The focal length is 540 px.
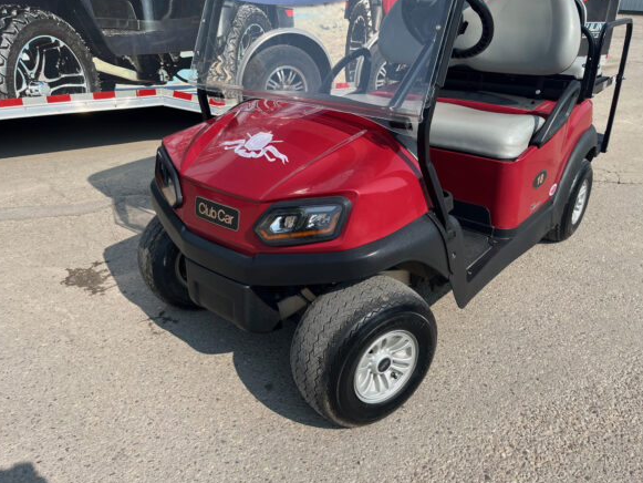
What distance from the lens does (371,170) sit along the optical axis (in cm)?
189

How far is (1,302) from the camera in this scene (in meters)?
2.84

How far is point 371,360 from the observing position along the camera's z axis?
2.00m

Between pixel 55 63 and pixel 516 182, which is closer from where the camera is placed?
pixel 516 182

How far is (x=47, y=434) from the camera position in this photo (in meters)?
2.03

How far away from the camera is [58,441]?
2005 mm

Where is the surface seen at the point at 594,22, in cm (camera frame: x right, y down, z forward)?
(421, -337, 839)

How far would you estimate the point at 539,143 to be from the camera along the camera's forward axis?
8.71ft

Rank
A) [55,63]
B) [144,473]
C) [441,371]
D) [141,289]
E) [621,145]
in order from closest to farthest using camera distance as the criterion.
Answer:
[144,473] → [441,371] → [141,289] → [55,63] → [621,145]

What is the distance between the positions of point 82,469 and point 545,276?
2.51 m

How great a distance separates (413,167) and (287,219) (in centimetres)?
53

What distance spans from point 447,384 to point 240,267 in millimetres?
1055

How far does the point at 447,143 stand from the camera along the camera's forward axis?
2.72m

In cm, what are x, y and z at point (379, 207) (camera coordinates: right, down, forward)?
(20, -11, 184)

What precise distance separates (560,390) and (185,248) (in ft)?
5.34

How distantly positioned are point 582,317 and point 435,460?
1.27 m

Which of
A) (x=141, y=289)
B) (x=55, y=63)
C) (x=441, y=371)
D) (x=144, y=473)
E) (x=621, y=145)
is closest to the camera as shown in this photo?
(x=144, y=473)

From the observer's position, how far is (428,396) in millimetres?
2235

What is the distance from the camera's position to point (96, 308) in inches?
110

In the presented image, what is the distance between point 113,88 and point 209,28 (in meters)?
2.88

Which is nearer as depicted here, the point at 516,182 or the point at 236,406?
the point at 236,406

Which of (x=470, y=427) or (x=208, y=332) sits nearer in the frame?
(x=470, y=427)

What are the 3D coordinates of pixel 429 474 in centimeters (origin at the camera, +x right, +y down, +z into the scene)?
(38, 81, 188)
